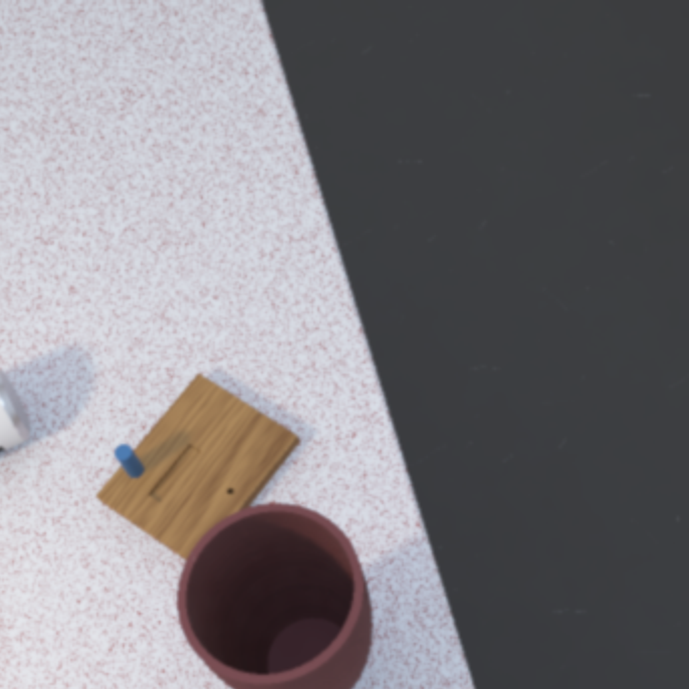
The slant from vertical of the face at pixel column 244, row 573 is 6°.
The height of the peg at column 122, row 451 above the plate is 29 mm.
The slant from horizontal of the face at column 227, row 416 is 0°.
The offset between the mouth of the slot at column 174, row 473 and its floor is 3 mm.
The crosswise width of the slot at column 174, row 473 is 10 mm.
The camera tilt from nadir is 29°.
